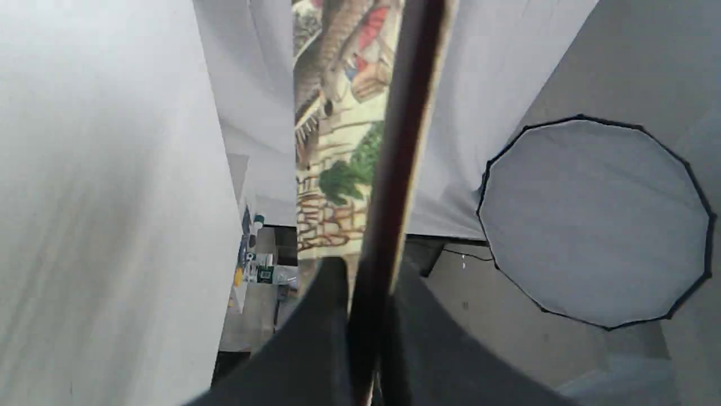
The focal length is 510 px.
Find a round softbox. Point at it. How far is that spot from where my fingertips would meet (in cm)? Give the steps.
Where the fingertips would meet: at (361, 296), depth ≈ 12.2 cm
Round softbox: at (597, 217), depth ≈ 194.3 cm
Forward = object depth − fingertip depth = 194.3 − 12.2 = 182.1 cm
Right of the fingertips ≈ 92.2 cm
Down from the fingertips ≈ 14.0 cm
Straight-line distance = √(forward² + right² + down²) = √(182.1² + 92.2² + 14.0²) = 204.6 cm
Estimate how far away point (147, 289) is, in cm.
39.1
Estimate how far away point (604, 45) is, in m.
1.727
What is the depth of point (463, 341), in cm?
8.0
